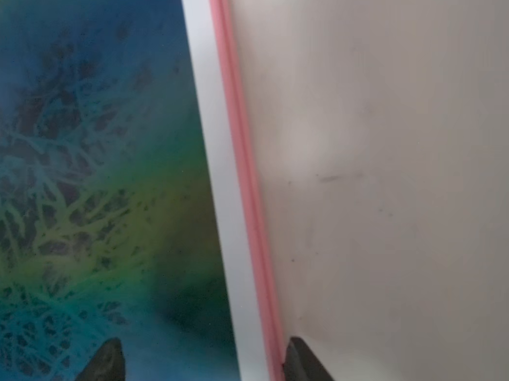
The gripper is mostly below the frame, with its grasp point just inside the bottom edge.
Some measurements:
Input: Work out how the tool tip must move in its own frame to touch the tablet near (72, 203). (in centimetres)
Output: 5 cm to the left, 3 cm up and 4 cm forward, relative to the hand.
